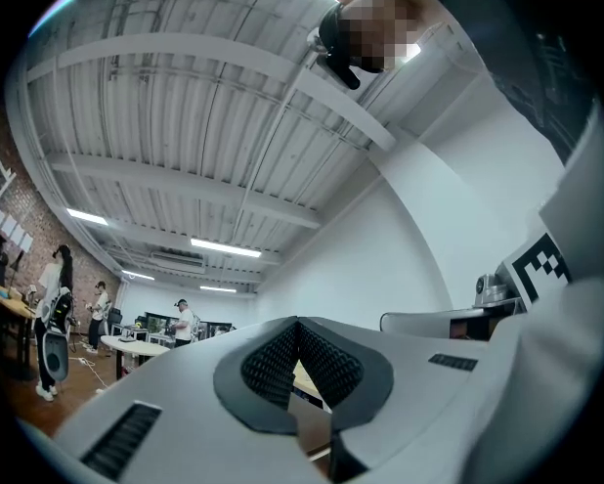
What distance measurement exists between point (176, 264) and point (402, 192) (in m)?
5.100

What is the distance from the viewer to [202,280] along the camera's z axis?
16.038ft

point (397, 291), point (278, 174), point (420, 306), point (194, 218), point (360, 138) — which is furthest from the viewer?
point (194, 218)

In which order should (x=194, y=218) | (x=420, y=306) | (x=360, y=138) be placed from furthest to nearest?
(x=194, y=218), (x=360, y=138), (x=420, y=306)

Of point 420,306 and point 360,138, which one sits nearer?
point 420,306

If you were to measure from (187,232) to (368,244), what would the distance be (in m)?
3.658

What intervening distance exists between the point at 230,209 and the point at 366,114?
8.070 ft

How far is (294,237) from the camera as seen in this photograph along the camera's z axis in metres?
3.499

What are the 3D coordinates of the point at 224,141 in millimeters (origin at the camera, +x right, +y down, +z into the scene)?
(-967, -1260, 1508)

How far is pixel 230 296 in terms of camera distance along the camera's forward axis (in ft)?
17.226

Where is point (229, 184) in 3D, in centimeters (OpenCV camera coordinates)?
(-110.0, -87.5, 201.9)

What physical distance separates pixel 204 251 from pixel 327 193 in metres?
2.953

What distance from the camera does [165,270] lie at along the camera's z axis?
4098mm

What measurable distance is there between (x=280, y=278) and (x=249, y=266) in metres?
1.422

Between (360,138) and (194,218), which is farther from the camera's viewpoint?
(194,218)

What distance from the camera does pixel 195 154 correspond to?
61.06 inches

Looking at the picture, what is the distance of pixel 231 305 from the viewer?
16.813ft

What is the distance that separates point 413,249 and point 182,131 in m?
3.038

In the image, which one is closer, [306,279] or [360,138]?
[360,138]

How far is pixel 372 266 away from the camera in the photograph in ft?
5.826

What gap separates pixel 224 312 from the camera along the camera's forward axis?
487.8 cm

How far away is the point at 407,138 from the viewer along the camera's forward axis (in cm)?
126.0

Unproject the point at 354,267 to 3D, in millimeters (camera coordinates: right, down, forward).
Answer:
(751, 366, 2033)
